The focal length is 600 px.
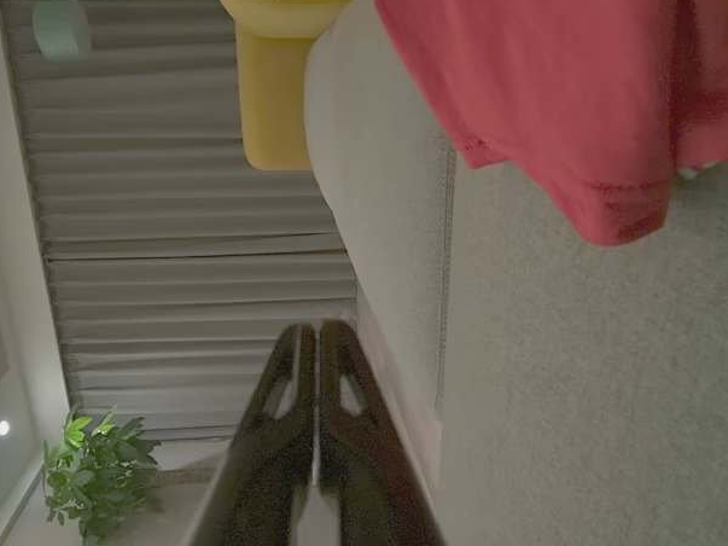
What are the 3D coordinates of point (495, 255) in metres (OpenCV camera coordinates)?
(0.066, -0.009, 0.307)

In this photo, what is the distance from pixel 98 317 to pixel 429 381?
3.710 m

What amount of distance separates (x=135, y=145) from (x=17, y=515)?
2392 millimetres

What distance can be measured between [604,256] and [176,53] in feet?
12.113

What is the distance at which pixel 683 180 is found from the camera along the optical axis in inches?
6.69

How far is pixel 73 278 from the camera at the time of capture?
3.769 m

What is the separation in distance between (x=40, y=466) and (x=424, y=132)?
4376 millimetres

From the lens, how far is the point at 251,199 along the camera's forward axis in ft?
12.383

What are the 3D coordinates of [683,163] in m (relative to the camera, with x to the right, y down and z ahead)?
(0.077, -0.026, 0.151)

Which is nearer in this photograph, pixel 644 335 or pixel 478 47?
pixel 644 335

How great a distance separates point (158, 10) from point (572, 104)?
3744 millimetres

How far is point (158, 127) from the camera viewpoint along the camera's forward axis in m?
3.564

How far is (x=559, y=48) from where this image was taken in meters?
0.176

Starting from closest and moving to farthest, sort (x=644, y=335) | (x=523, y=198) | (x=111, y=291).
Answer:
(x=644, y=335)
(x=523, y=198)
(x=111, y=291)

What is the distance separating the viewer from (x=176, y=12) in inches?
133.91

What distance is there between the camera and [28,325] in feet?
12.351

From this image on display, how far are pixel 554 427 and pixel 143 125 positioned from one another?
3.722m

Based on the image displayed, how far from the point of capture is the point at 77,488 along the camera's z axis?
10.363 feet

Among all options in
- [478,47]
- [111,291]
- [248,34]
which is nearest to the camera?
[478,47]

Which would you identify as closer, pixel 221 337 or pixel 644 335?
pixel 644 335

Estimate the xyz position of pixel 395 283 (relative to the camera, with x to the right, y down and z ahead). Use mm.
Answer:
(36, 13, 717)

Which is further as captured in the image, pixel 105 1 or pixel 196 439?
pixel 196 439

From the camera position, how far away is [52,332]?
3.804 meters
